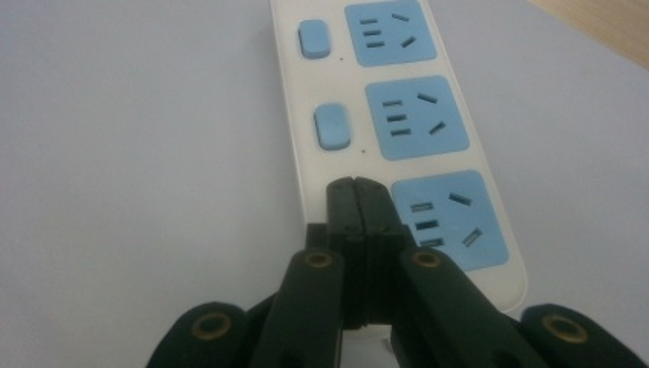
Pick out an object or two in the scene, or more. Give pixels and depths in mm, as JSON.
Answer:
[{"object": "power strip", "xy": [406, 115], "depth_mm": 130}]

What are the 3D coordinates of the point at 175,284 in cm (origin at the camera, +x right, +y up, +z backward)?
(-5.9, -4.0, -13.2)

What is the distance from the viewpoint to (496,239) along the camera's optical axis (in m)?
0.114

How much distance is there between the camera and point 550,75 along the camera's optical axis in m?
0.178

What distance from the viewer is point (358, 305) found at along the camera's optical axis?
0.081 m

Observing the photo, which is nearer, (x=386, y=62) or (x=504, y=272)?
(x=504, y=272)

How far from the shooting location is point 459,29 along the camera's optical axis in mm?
186

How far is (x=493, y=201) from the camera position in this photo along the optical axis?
119mm

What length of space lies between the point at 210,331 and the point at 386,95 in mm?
107

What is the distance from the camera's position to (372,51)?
0.460 ft

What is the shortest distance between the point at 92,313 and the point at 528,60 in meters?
0.240

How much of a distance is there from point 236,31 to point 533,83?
0.161 metres

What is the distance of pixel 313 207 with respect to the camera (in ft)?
0.339

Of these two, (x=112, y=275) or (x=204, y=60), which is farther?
(x=204, y=60)

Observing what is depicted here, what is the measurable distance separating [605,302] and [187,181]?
0.186 m

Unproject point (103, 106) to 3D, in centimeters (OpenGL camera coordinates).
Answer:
(-10.5, 3.8, -15.8)

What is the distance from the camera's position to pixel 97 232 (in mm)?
137
